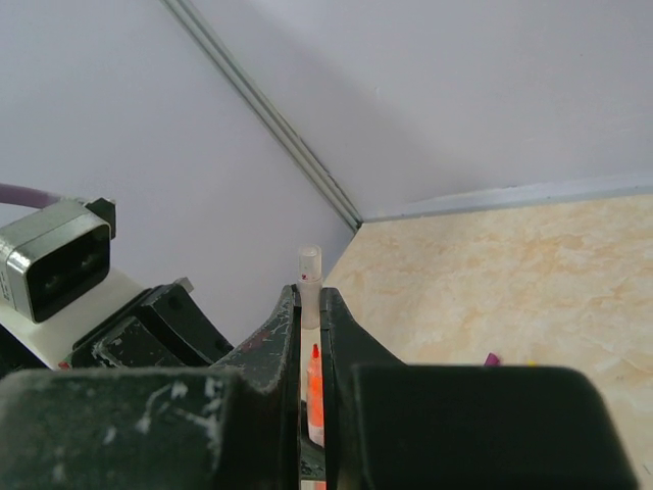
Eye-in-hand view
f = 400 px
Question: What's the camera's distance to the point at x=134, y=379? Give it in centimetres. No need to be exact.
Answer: I'd estimate 3 cm.

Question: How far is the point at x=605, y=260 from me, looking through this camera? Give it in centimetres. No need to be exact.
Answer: I'd estimate 48 cm.

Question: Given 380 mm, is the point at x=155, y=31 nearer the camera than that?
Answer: No.

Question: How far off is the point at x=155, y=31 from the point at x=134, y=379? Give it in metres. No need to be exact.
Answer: Best guess: 0.85 m.

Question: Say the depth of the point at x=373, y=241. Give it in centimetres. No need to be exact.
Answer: It's 84 cm away.

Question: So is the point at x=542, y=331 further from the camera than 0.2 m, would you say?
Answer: Yes.

